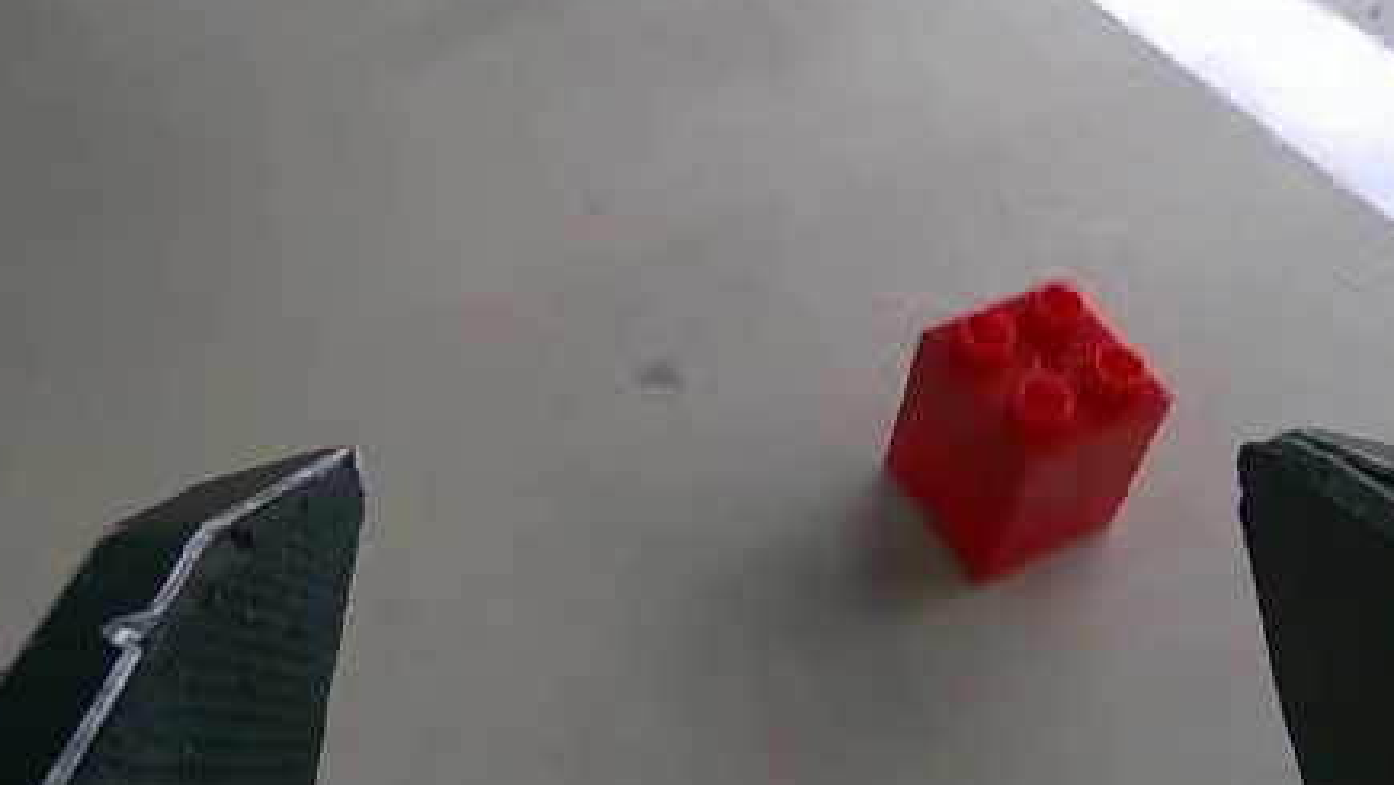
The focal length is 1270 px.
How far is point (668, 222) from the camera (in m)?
0.280
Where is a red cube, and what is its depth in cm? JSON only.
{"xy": [1027, 421], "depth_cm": 19.9}
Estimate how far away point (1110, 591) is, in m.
0.223
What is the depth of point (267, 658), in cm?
8.2
